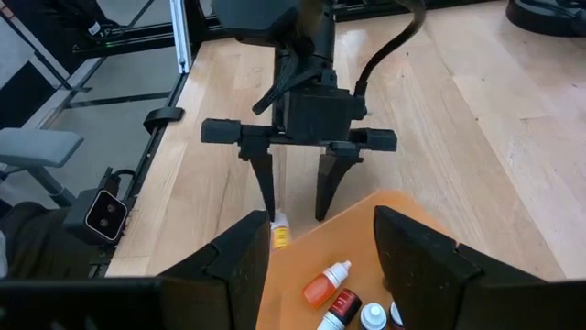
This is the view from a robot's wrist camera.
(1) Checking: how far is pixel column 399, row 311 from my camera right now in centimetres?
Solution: about 8.7 cm
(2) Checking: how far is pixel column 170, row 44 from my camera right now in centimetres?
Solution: about 60.7 cm
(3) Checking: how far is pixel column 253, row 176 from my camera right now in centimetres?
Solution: about 35.1 cm
